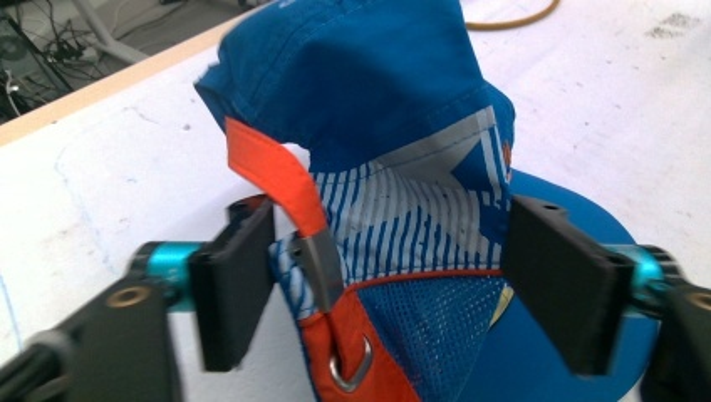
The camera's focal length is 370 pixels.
Compute the depth of the orange strap at 289,180 in camera coordinates. In m, please. Leave out the unit. 0.094
For this image, determine the depth of the point at 342,119. In m, please. Leave out the unit. 0.124
What's the distance from my viewpoint to the point at 661,156 in m? Leave out the unit. 0.236
Estimate how far from the lens the point at 25,153 is. In m, please. Leave out the unit. 0.287
